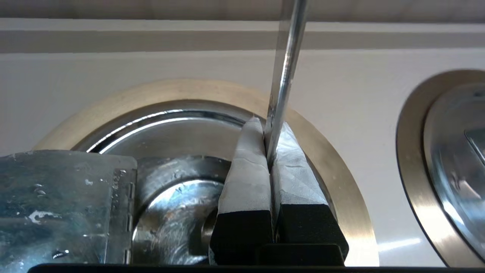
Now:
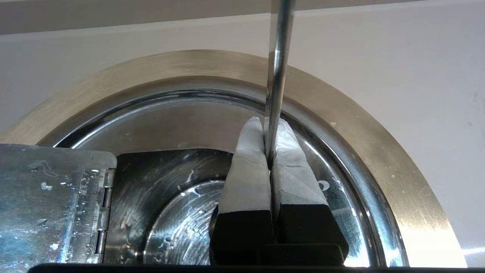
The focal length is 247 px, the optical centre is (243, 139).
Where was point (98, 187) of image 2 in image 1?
[125, 183]
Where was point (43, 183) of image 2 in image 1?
[86, 180]
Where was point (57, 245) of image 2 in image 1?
[100, 225]
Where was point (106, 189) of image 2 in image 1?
[131, 185]
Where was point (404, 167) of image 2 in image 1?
[343, 172]
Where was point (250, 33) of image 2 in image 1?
[237, 66]
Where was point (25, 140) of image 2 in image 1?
[60, 146]
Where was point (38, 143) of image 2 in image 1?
[72, 149]
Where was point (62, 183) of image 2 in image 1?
[100, 180]
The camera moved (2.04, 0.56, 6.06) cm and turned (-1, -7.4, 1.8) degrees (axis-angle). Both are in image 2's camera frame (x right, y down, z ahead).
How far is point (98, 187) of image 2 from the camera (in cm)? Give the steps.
Same point in image 1: (125, 183)
Lens distortion: small
Without the rotation = (125, 183) rotated by (1, 7.4, -1.8) degrees = (164, 179)
Shift in x = 164 - 98 = 66 px
Pixels from centre = 164 - 243 = -79 px
Depth = (focal length * move right - pixels from centre * move ahead) / shift = (247 * 2.04 - (-79) * 6.06) / 66 = (503.88 - (-478.74)) / 66 = 982.62 / 66 = 14.9 cm
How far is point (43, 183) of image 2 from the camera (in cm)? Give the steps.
Same point in image 1: (86, 180)
Lens distortion: small
Without the rotation = (86, 180) rotated by (1, 7.4, -1.8) degrees = (129, 177)
Shift in x = 129 - 43 = 86 px
Pixels from centre = 129 - 243 = -114 px
Depth = (focal length * move right - pixels from centre * move ahead) / shift = (247 * 2.04 - (-114) * 6.06) / 86 = (503.88 - (-690.84)) / 86 = 1194.72 / 86 = 13.9 cm
